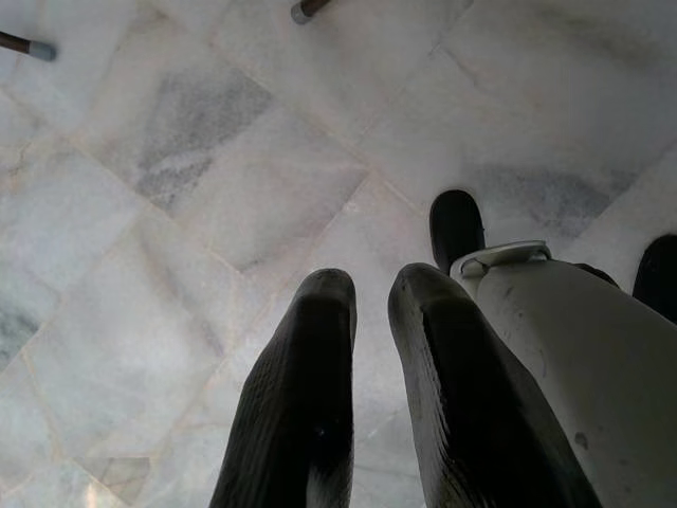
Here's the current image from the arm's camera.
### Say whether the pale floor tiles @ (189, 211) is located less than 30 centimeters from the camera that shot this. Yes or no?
No.

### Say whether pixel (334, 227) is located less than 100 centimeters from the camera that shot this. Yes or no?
Yes.

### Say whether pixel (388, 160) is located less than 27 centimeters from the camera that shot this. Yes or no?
No.

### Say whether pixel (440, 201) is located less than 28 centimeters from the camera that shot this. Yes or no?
No.

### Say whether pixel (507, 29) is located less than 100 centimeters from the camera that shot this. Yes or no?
Yes.

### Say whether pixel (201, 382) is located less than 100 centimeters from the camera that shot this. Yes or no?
Yes.

